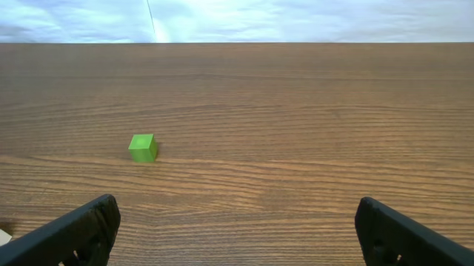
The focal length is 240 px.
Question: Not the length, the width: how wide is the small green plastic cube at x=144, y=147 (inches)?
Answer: The width of the small green plastic cube at x=144, y=147 is 1.4 in.

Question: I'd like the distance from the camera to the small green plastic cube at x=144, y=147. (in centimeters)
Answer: The camera sees the small green plastic cube at x=144, y=147 at a depth of 30.9 cm.

